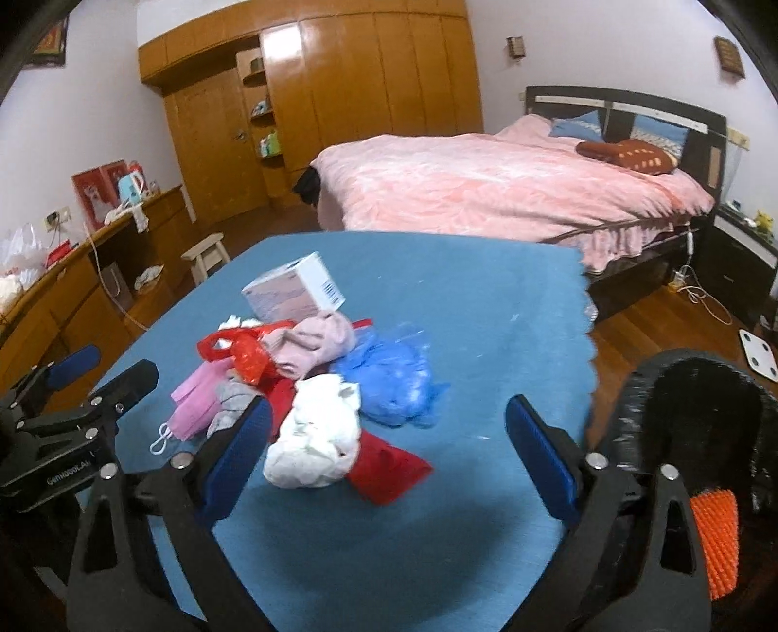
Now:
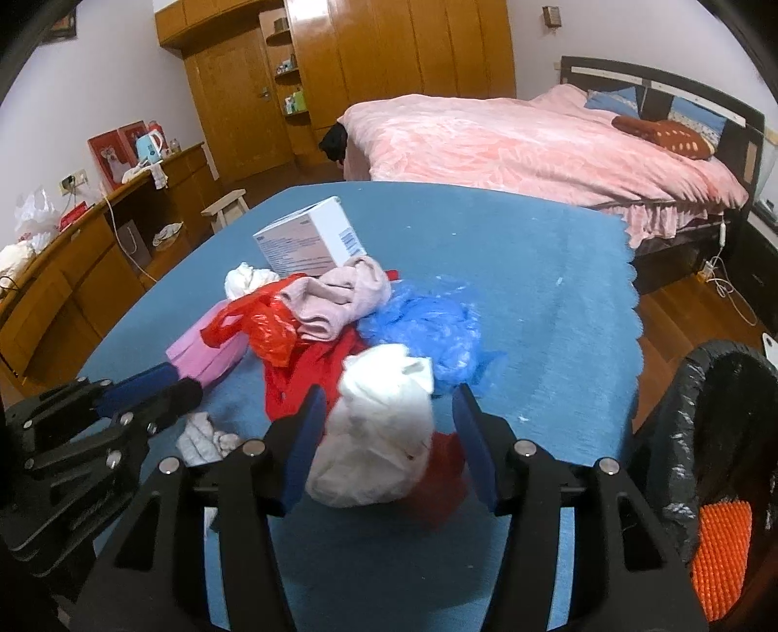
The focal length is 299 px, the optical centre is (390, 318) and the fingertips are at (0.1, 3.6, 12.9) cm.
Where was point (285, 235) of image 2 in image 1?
[272, 289]
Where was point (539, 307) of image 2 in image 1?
[494, 343]
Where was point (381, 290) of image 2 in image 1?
[345, 342]
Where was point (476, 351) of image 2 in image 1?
[426, 388]
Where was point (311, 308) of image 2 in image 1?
[285, 355]
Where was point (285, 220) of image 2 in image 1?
[272, 275]
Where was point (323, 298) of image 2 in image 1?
[296, 345]
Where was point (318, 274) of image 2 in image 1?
[296, 323]
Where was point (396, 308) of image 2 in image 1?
[359, 356]
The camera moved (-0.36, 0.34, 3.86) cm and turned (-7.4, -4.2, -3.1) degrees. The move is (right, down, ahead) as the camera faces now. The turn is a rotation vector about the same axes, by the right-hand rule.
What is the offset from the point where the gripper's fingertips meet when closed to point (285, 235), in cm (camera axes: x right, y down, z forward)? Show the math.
Same point in image 1: (272, 289)
Lens distortion: too large to triangulate
Depth ≈ 23.2 cm
Right of the camera ≈ -8.8 cm
Down from the camera ≈ -7.0 cm
Offset = (right, down, depth) - fingertips = (-8.8, -7.0, 23.2) - (0.1, 3.6, 12.9) = (-8.9, -10.6, 10.3) cm
If I closed now, would that point be between the fingertips? no
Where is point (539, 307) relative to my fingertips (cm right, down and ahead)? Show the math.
Same point in image 1: (494, 343)
Lens distortion: too large to triangulate
Depth ≈ 21.2 cm
Right of the camera ≈ 11.6 cm
Down from the camera ≈ -0.8 cm
Offset = (right, down, depth) - fingertips = (11.6, -0.8, 21.2) - (0.1, 3.6, 12.9) = (11.5, -4.4, 8.3) cm
If I closed now, would that point be between the fingertips? no
